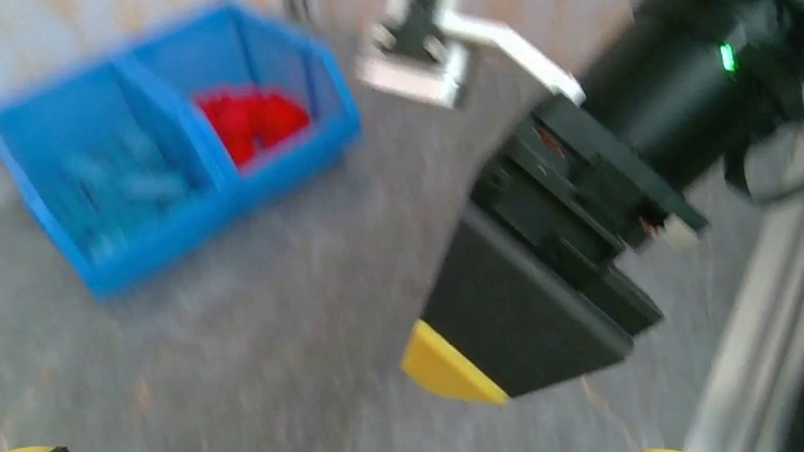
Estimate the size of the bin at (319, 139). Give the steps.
True size ~ 30.9 cm
Opposite edges: (33, 214), (321, 43)
Apparent size = sqrt((321 - 33)**2 + (214 - 43)**2) = 335 px
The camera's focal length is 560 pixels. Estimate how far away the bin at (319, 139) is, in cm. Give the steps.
Depth = focal length * true size / apparent size = 560 * 30.9 / 335 = 51.7 cm
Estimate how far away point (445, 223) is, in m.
0.529
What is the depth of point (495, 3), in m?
0.705
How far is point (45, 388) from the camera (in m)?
0.471
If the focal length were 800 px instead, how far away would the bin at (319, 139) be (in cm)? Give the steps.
Depth = focal length * true size / apparent size = 800 * 30.9 / 335 = 73.8 cm
